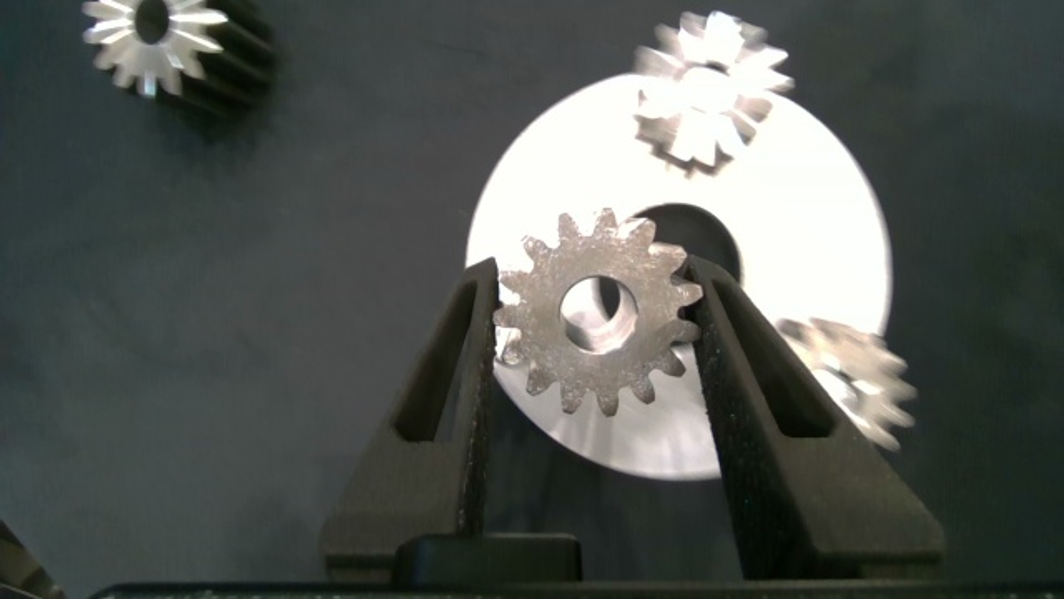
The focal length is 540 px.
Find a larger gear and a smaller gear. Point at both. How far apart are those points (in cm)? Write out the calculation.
Larger gear: at (600, 358), depth ≈ 10.8 cm
Smaller gear: at (855, 366), depth ≈ 15.9 cm
Gap across the image ≈ 8.2 cm
Depth gap = 15.9 - 10.8 = 5.1 cm
Distance = √(gap across the image² + depth gap²) = √(8.2² + 5.1²) = 9.7 cm
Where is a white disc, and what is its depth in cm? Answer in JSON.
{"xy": [792, 202], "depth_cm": 17.8}
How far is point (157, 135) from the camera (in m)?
0.22
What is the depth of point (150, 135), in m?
0.22
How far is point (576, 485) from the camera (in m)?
0.20
